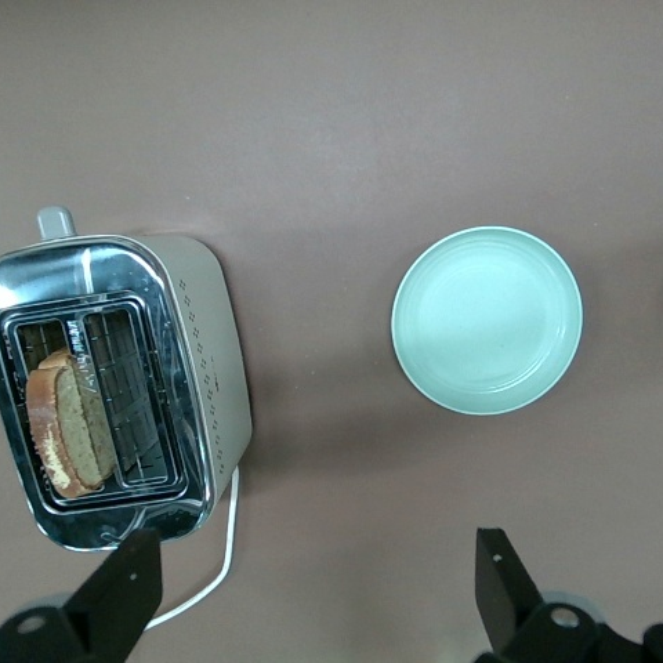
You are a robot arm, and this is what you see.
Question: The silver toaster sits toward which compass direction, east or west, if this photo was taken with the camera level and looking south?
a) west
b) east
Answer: b

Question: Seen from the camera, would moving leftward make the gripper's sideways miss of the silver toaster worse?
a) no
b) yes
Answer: a

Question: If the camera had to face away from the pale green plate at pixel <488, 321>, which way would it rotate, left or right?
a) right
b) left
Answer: b

